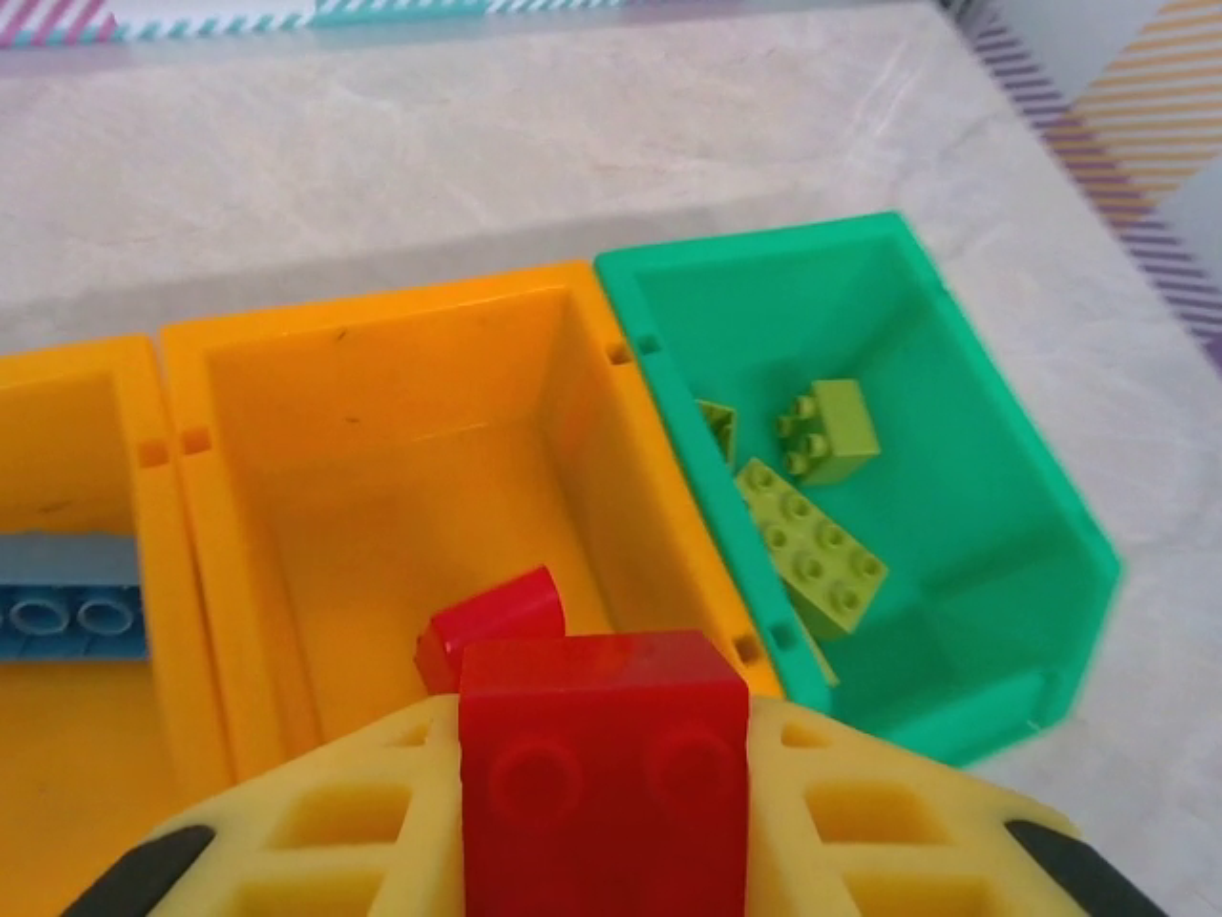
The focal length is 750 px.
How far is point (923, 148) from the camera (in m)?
0.412
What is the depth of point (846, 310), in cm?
28.4
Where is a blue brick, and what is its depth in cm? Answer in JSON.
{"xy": [67, 616], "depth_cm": 20.2}
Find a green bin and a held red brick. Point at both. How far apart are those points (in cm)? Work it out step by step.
Green bin: at (764, 306), depth ≈ 27.0 cm
Held red brick: at (602, 736), depth ≈ 7.1 cm
Offset across the image ≈ 10.1 cm
Depth offset = 27.0 − 7.1 = 19.9 cm
Total distance = √(offset across the image² + depth offset²) = √(10.1² + 19.9²) = 22.3 cm
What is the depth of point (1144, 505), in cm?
34.0
